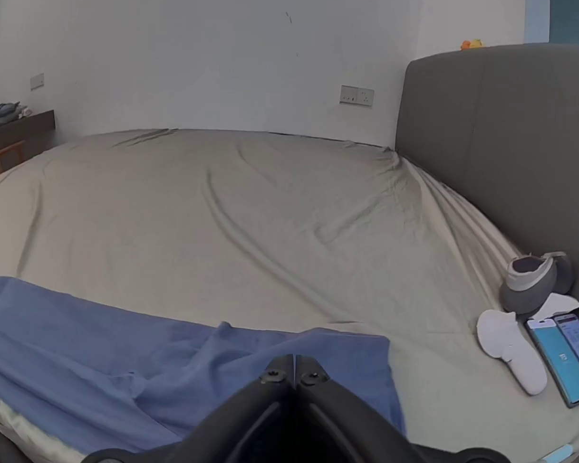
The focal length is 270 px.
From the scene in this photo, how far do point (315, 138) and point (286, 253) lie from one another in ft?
3.473

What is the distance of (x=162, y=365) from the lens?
230 mm

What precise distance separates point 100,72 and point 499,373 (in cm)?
205.9

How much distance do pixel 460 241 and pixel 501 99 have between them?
410 millimetres

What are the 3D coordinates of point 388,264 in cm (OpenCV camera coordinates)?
(15.8, 5.2, 40.9)

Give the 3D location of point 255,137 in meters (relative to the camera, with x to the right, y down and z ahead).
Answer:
(-0.169, -0.462, 1.261)

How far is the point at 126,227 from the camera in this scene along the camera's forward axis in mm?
454

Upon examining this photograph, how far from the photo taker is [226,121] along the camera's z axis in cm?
137.7

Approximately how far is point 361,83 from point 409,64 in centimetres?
27.6

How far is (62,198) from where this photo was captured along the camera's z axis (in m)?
0.559

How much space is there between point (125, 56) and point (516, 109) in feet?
5.922

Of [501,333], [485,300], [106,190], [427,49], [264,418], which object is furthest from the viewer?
[427,49]

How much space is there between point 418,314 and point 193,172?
671 millimetres

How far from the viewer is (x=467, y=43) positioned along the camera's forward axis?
0.656 meters

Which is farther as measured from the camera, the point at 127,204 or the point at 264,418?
the point at 127,204

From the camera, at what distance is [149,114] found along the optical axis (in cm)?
135.0

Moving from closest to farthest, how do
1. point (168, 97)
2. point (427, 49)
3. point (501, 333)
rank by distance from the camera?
1. point (501, 333)
2. point (427, 49)
3. point (168, 97)

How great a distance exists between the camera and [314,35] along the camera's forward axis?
1.141 meters

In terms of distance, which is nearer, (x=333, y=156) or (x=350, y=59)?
(x=333, y=156)

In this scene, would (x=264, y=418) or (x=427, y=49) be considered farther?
(x=427, y=49)

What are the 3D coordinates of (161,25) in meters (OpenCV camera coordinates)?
(-0.705, -1.137, 1.097)

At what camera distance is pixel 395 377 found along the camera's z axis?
0.238 metres

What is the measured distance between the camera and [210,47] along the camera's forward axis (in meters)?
1.178
